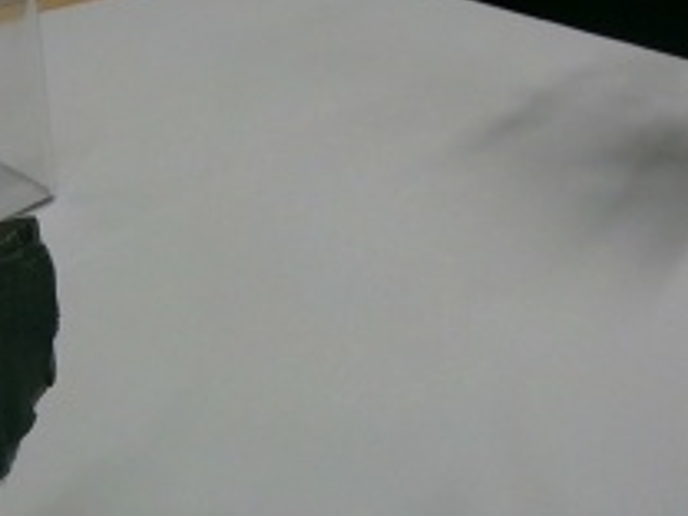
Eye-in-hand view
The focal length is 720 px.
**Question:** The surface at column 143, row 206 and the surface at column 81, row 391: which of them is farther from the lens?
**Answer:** surface at column 143, row 206

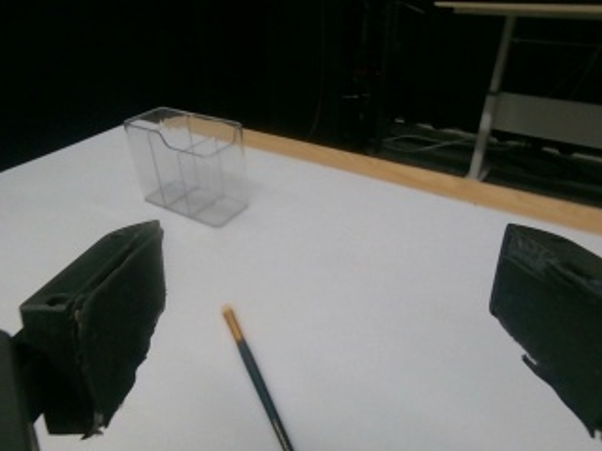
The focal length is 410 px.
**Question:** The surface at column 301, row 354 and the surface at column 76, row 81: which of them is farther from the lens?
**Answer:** surface at column 76, row 81

